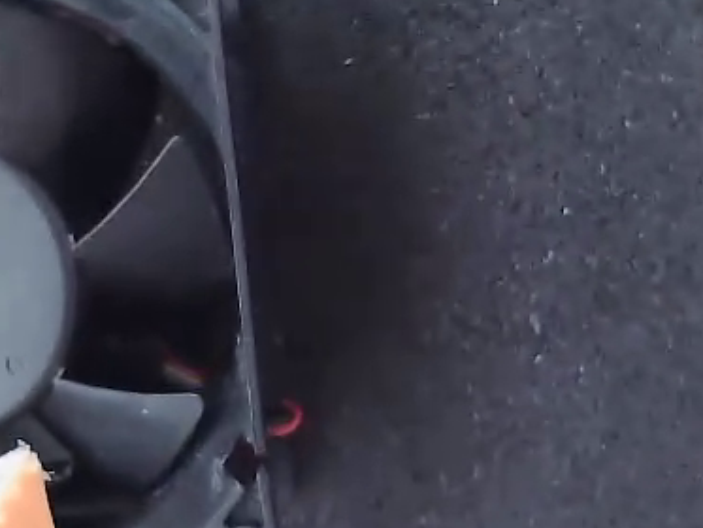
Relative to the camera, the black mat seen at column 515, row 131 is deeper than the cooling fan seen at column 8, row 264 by 2.8 cm.
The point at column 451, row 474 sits 17.6 cm from the camera.
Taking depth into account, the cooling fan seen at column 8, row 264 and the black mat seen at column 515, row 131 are 8.5 cm apart.
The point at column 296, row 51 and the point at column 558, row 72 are 4.4 cm apart.
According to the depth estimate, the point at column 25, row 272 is 14.2 cm from the camera.
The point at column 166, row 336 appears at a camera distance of 15.4 cm.
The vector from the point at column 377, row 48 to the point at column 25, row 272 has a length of 6.8 cm.
